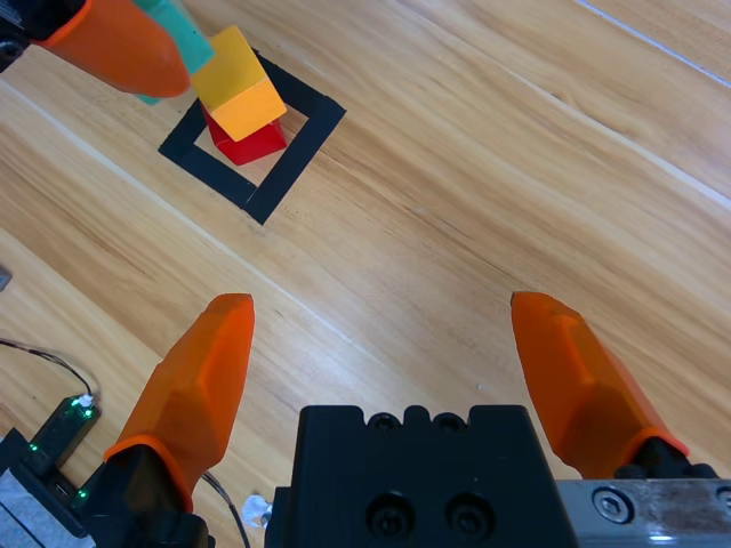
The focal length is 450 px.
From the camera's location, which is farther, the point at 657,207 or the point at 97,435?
the point at 97,435

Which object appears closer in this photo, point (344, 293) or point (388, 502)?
point (388, 502)

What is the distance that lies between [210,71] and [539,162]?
0.215 m

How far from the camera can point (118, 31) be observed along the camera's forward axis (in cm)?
14.3

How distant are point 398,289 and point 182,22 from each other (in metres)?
0.193

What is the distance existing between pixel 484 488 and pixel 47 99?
42.3 centimetres

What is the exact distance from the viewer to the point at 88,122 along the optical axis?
34.1 centimetres

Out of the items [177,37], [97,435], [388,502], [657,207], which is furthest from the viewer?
[97,435]

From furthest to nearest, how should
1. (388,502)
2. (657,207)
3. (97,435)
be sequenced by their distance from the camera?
1. (97,435)
2. (657,207)
3. (388,502)

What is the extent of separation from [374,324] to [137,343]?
17.2 centimetres

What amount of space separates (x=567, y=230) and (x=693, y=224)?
80 millimetres

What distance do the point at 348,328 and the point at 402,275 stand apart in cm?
5.1

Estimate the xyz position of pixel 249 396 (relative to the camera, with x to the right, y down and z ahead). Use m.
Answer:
(-0.080, 0.079, 0.310)

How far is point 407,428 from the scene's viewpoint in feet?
0.259

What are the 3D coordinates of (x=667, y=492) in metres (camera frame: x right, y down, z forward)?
(0.051, 0.035, 0.074)

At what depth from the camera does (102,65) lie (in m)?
0.149

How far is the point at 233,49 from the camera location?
245 millimetres

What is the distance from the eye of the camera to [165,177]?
330 mm

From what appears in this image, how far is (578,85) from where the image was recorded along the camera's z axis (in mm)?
305

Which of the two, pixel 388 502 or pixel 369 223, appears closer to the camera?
pixel 388 502

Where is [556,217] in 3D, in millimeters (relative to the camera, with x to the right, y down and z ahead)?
(128, -44, 299)

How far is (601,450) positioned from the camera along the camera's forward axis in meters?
0.100

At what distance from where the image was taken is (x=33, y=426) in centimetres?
32.4
